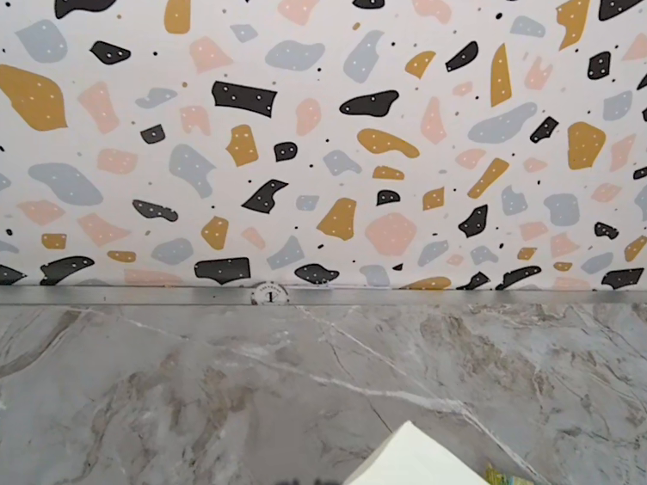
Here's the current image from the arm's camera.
The 3D distance between the spot at pixel [33, 291] and the spot at pixel [81, 349] comes to 8.5 cm.
The spot at pixel [81, 434] has a depth from the camera of 45.6 cm.
Looking through the camera, the spot at pixel [81, 349] is about 50.3 cm away.
